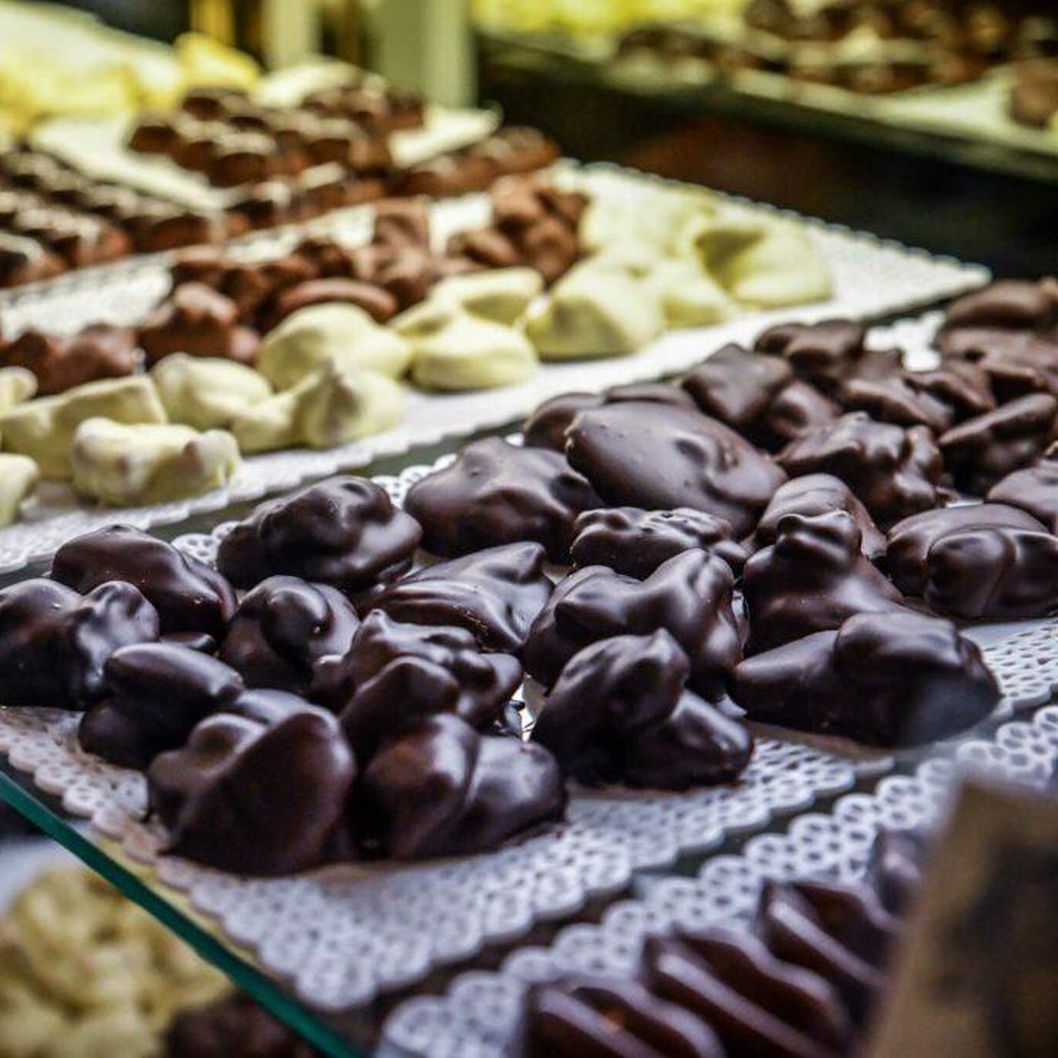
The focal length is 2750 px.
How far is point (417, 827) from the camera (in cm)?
42.8
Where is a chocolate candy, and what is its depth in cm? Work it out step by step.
Location: (872, 682)
Endpoints: (733, 685), (993, 679)
Size in pixels = sqrt((993 - 733)^2 + (685 - 679)^2) = 260 px
Actual size ≈ 4.3 cm
Distance from the camera = focal length * actual size / size in pixels = 2750 * 4.3 / 260 = 45.5 cm
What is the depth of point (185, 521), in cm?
55.7
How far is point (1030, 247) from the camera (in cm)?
76.3
